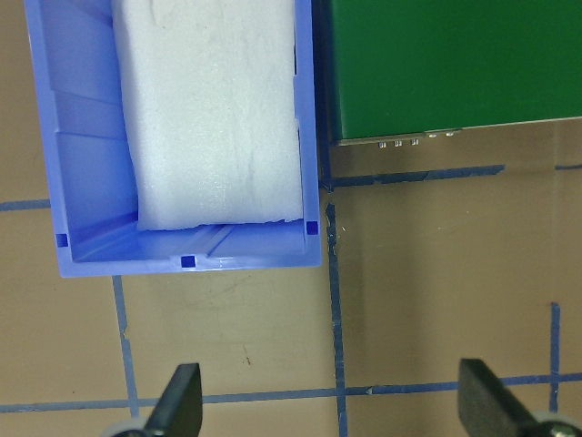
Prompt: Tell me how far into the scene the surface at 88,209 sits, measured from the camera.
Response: 34.9 centimetres

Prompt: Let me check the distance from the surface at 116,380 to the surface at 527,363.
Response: 46.9 centimetres

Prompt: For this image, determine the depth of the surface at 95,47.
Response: 37.4 centimetres

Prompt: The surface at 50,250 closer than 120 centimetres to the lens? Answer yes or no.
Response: yes

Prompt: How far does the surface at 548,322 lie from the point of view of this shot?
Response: 46.6 centimetres

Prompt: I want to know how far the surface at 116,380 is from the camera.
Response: 48.8 centimetres

